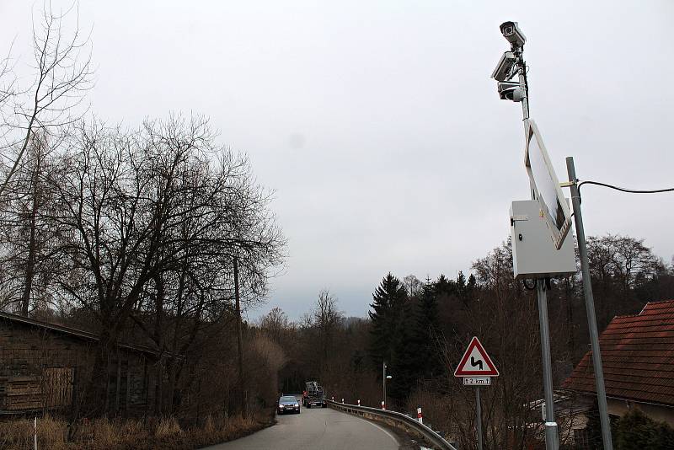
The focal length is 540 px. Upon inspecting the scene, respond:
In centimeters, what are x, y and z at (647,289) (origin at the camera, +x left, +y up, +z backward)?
(-2861, -594, -4991)

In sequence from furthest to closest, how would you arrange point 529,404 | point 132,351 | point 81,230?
point 132,351, point 81,230, point 529,404

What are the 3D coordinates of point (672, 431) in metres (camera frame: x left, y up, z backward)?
(-7.47, -4.60, -12.05)

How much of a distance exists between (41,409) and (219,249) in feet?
20.5

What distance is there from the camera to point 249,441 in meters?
18.5

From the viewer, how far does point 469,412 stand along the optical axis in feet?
41.1

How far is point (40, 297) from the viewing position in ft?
44.5

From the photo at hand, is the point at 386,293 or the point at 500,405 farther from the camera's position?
the point at 386,293

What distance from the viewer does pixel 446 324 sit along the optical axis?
198ft

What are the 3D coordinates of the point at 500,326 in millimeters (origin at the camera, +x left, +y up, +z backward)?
(-3735, -2314, -12344)

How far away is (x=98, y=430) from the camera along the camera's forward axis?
45.3 ft

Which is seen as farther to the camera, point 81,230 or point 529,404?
point 81,230

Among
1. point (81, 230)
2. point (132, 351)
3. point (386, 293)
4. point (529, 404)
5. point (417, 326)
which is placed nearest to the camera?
point (529, 404)

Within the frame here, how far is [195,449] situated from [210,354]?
4.55m

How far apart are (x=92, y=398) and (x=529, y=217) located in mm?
13866

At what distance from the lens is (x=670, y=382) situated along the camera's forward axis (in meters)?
14.6

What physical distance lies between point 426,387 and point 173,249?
13.3 metres

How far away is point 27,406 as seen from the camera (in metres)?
15.0

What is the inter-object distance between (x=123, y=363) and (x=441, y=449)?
10.5m

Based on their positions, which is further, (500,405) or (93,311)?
(93,311)

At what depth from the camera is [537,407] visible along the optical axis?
11.2 meters

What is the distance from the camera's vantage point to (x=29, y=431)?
38.4 ft

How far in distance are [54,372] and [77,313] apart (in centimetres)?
268
